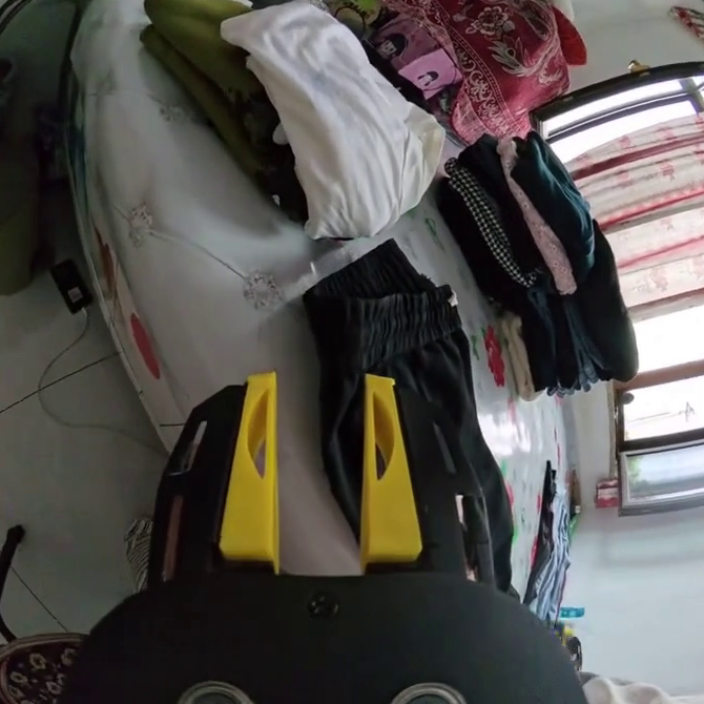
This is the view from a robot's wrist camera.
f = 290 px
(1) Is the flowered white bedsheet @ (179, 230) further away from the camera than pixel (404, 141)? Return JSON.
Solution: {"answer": false}
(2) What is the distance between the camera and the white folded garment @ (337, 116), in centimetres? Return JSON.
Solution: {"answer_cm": 20.8}
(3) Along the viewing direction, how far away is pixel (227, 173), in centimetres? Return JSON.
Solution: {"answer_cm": 25.6}
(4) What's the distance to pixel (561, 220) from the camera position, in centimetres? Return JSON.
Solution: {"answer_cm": 54.5}
